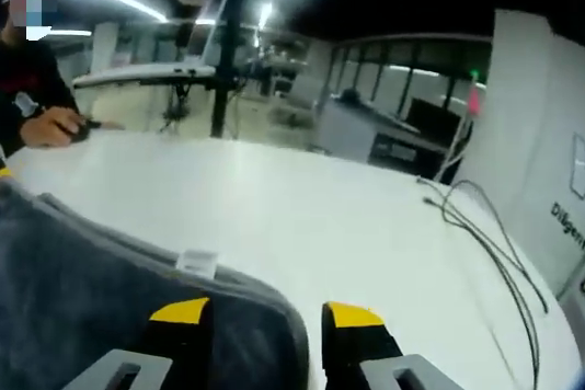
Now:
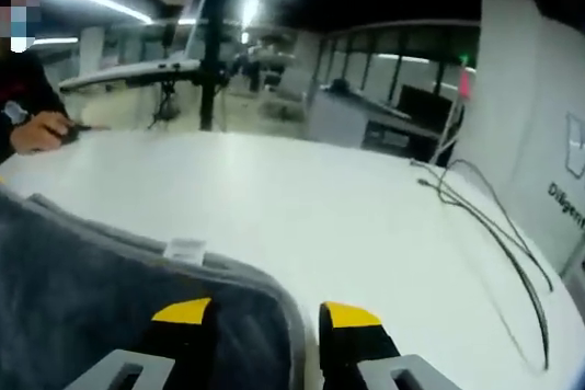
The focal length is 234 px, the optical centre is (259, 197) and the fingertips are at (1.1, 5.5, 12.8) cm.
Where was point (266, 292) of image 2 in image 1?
[276, 309]
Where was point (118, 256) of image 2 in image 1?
[131, 265]
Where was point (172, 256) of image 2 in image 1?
[184, 268]
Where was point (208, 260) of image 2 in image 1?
[220, 273]
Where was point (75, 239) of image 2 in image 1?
[87, 244]
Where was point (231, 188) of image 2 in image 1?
[241, 199]
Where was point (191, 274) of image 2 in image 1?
[202, 287]
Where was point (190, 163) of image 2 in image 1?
[201, 171]
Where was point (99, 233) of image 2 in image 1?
[112, 240]
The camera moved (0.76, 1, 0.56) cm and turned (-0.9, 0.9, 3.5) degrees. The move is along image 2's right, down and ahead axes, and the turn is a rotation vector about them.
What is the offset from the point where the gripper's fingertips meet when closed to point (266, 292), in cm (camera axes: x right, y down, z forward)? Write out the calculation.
In image 1: (276, 309)
Lens distortion: too large to triangulate
Depth by eye ≈ 12.5 cm
Right of the camera ≈ 0.4 cm
Down from the camera ≈ 5.4 cm
From the fingertips = (right, down, depth) − fingertips = (0.4, 5.4, 12.5) − (1.1, 5.5, 12.8) = (-0.7, -0.1, -0.3) cm
Would the fingertips close on that exact spot? yes
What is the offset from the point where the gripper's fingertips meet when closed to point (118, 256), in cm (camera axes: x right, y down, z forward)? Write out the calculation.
In image 1: (131, 265)
Lens distortion: too large to triangulate
Depth by eye ≈ 13.3 cm
Right of the camera ≈ -9.5 cm
Down from the camera ≈ 4.0 cm
From the fingertips = (right, down, depth) − fingertips = (-9.5, 4.0, 13.3) − (1.1, 5.5, 12.8) = (-10.6, -1.5, 0.5) cm
Would the fingertips close on that exact spot? no
